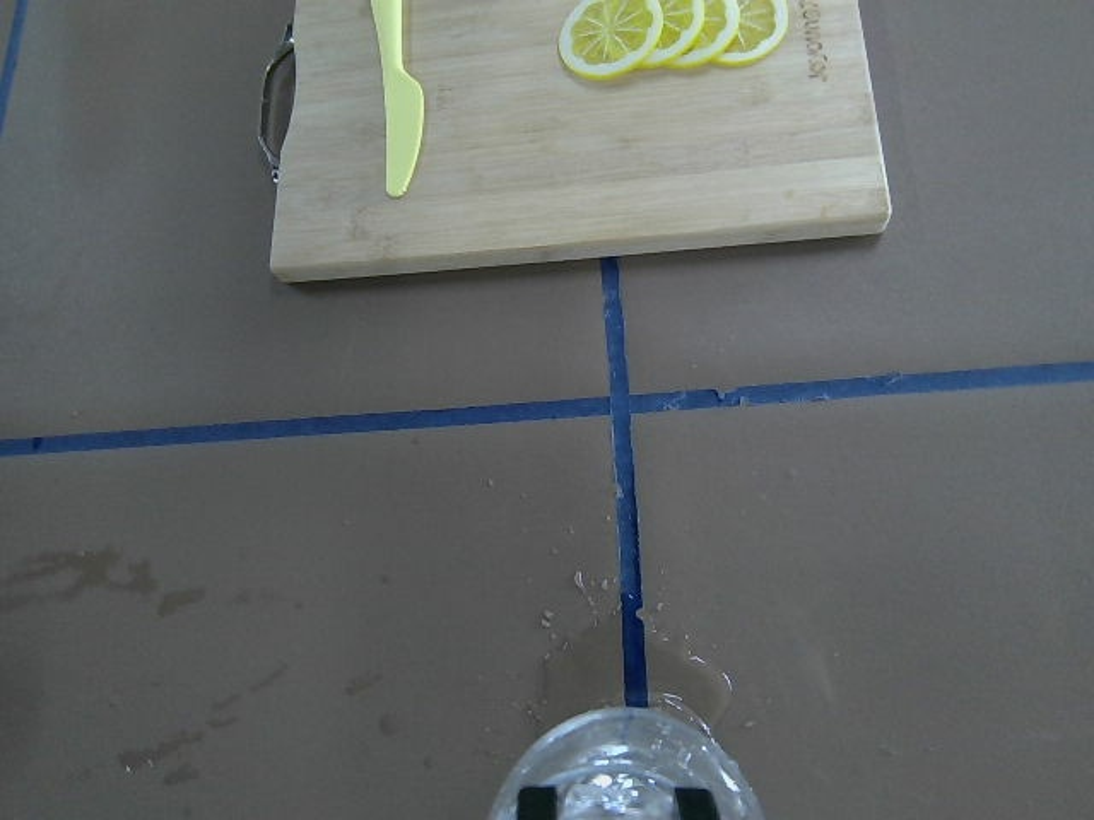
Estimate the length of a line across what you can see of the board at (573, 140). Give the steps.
Real span ~ 32.7 cm
Edges: (286, 140), (879, 140)
Apparent span = 879 - 286 = 593 px
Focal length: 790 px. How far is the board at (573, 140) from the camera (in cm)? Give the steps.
Distance from the camera = focal length * real span / apparent span = 790 * 32.7 / 593 = 43.6 cm
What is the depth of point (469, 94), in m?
0.451
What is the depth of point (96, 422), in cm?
44.6
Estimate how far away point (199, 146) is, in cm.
49.1
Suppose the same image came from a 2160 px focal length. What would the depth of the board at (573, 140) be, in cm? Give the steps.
Distance from the camera = focal length * real span / apparent span = 2160 * 32.7 / 593 = 119.1 cm
